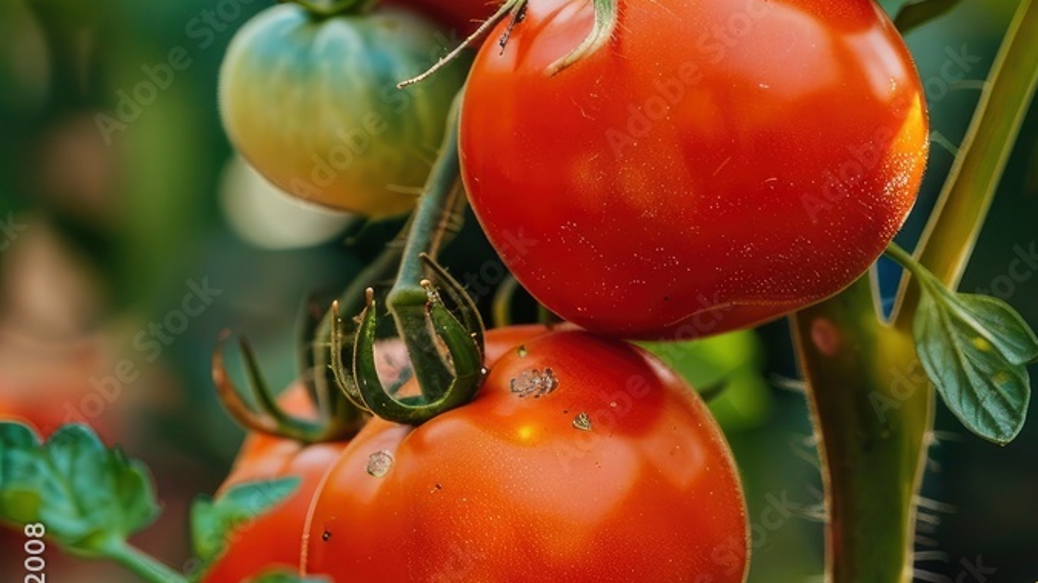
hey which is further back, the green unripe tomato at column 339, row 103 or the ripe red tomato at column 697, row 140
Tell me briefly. I'd go with the green unripe tomato.
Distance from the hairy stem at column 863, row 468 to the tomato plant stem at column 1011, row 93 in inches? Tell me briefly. ~2.7 inches
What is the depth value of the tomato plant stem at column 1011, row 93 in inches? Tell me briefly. It's about 17.1 inches away.
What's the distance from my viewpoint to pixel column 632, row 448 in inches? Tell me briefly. Somewhere near 15.4 inches.
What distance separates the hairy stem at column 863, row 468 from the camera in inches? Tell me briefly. Depth: 16.5 inches.
